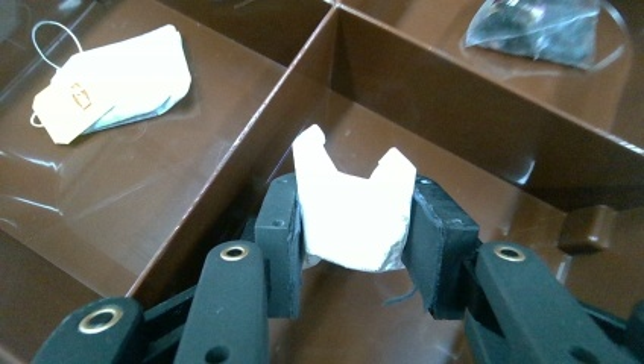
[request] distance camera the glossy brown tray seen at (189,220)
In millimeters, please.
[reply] 88
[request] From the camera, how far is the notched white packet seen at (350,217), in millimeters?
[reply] 86
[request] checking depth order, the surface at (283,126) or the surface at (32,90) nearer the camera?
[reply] surface at (283,126)
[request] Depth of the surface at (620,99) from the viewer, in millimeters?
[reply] 154
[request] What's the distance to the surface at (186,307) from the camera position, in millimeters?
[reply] 65
